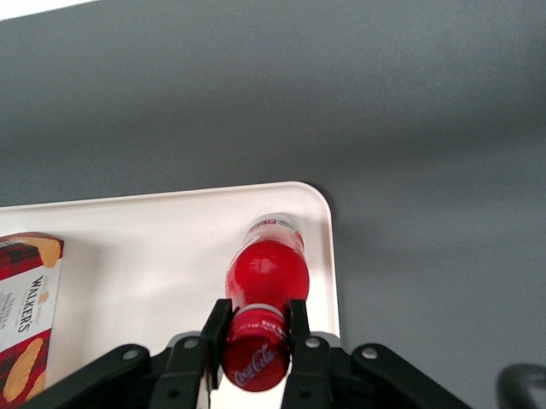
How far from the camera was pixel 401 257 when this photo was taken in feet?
0.987

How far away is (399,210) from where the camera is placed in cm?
30.1

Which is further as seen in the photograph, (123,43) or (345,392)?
(123,43)

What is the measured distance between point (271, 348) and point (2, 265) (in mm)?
243

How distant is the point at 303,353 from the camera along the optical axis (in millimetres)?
103

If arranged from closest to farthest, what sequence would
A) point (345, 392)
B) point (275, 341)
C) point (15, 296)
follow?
1. point (345, 392)
2. point (275, 341)
3. point (15, 296)

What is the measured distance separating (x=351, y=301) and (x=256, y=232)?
13.1cm

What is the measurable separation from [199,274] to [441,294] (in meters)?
0.224

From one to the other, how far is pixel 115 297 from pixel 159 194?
0.108 meters

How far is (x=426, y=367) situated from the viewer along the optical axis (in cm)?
30.2

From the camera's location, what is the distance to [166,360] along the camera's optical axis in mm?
103

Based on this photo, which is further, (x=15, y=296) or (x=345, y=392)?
(x=15, y=296)

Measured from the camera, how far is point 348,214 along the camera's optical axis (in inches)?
11.95

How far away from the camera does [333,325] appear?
299mm

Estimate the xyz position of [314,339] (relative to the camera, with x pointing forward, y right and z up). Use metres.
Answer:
(0.110, 0.013, -0.045)

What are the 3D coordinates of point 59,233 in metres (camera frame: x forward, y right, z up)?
(0.314, -0.210, -0.027)

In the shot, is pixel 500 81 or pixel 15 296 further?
pixel 500 81

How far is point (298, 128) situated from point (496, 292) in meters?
0.236

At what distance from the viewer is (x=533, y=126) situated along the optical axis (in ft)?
0.962

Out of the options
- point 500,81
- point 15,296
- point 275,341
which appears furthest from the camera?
point 500,81

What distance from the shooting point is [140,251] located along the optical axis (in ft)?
1.017

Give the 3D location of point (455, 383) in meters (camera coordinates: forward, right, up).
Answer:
(0.302, 0.166, -0.166)

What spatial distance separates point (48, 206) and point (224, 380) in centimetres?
23.7
